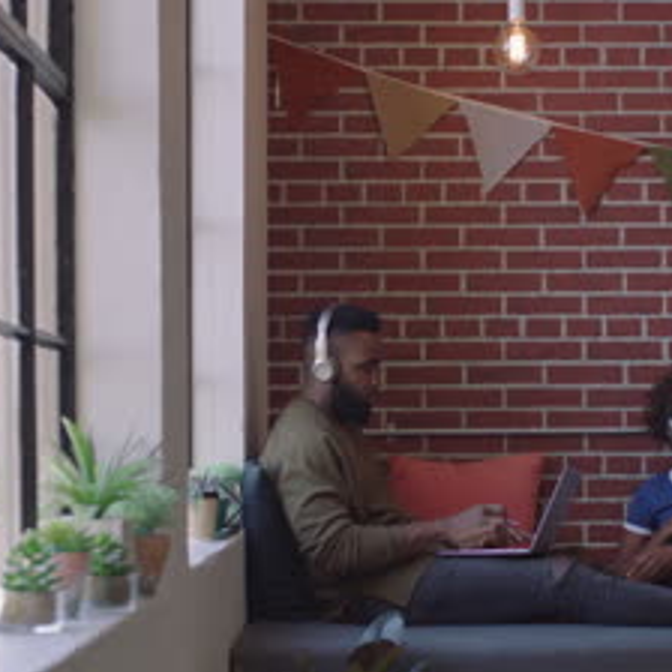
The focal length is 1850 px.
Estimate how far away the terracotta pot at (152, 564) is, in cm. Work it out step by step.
Endpoints: (150, 533), (153, 595)
Real size ~ 9.5 cm
Size in the image = sqrt((153 - 150)**2 + (595 - 533)**2) = 62 px
Distance from the camera = focal length * real size / size in the image = 1850 * 9.5 / 62 = 283.5 cm
